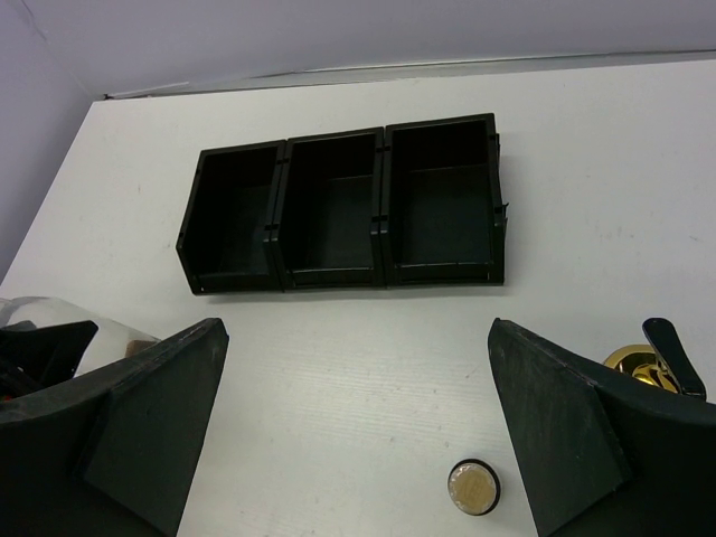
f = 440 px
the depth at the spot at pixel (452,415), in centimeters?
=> Estimated at 42.9 centimeters.
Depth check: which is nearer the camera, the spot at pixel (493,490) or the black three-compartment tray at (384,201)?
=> The spot at pixel (493,490) is nearer.
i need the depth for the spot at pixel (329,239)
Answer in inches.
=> 21.7 inches.
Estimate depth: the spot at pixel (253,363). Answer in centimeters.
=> Its depth is about 50.9 centimeters.
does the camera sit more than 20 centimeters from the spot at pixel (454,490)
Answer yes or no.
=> Yes.
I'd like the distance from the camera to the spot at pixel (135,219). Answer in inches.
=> That's 25.9 inches.
